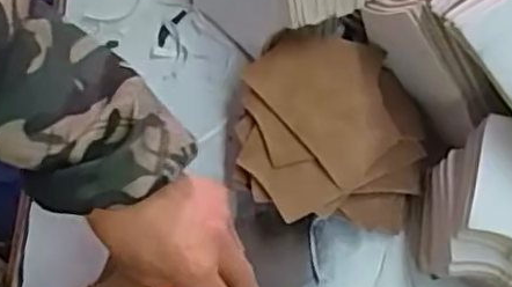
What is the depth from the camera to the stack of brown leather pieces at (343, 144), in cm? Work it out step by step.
Opposite edges: (325, 33), (325, 218)
Physical span across the line of sight ~ 15.1 cm
Span in the image = 218 - 33 = 185 px
Focal length ~ 710 px
Depth = focal length * physical span / span in the image = 710 * 15.1 / 185 = 58.0 cm
